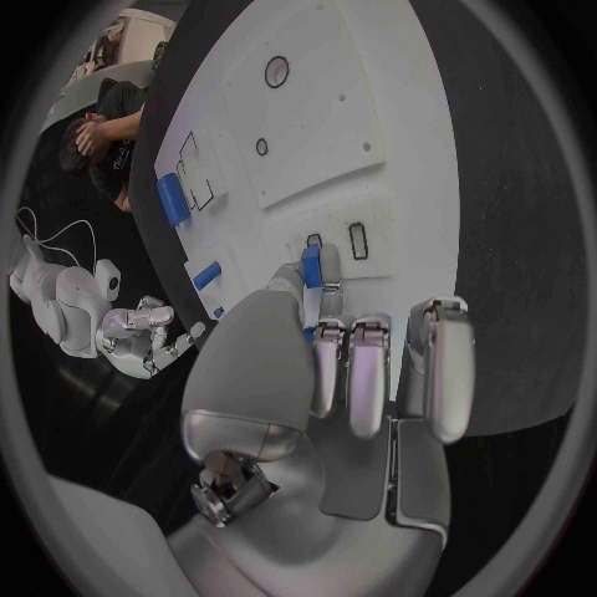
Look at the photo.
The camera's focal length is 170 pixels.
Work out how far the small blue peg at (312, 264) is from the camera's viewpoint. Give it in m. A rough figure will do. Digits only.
0.13
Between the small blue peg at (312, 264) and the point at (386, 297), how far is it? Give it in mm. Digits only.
74
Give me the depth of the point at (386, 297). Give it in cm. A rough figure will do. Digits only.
14
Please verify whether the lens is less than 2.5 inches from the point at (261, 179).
no
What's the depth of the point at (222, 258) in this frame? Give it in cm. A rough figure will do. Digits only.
21
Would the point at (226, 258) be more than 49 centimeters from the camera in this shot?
no
